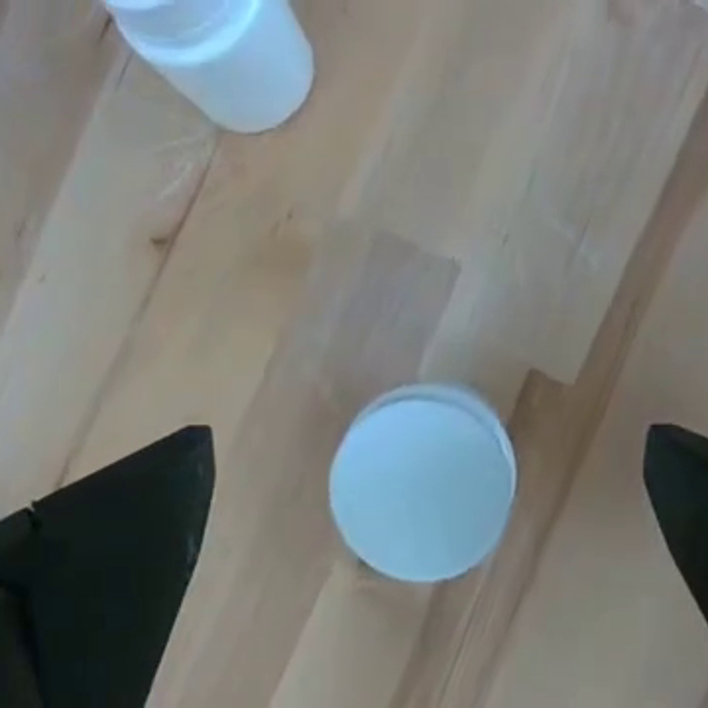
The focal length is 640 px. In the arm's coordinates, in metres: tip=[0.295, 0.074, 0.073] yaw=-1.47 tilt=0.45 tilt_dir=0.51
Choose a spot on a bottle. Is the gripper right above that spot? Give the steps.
Bottle: at (225, 48)
Spot straight below the gripper: (455, 457)
Offset right in the picture ~ -0.057 m
Offset up in the picture ~ 0.094 m
Picture right, in the arm's axes = (cos(yaw), sin(yaw)) = (cos(-1.47), sin(-1.47)) = (0.101, -0.995)
Picture up, in the arm's axes = (-sin(yaw), cos(yaw)) = (0.995, 0.101)
Move = offset right * picture right + offset up * picture up = -0.057 * (0.101, -0.995) + 0.094 * (0.995, 0.101) = (0.088, 0.066) m
Goal = tip + move = (0.295, 0.074) + (0.088, 0.066) = (0.383, 0.140) m
Length of the move = sqrt(0.088**2 + 0.066**2) = 0.110 m
Lined up (within 0.02 m)? 0.110 >= 0.02, so no
